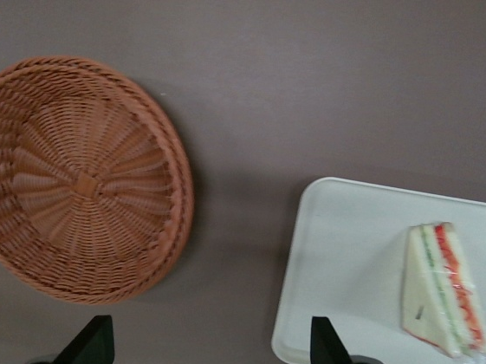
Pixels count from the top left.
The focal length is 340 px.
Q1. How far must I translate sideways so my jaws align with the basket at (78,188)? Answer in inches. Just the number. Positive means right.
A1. -7.7

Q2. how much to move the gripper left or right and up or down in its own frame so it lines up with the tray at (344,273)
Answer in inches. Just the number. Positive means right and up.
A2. (5.9, -2.8)

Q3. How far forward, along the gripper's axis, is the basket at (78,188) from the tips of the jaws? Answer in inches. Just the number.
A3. 11.1

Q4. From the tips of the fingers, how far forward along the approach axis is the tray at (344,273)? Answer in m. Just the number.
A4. 0.261

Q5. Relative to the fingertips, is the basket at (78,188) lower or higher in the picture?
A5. higher

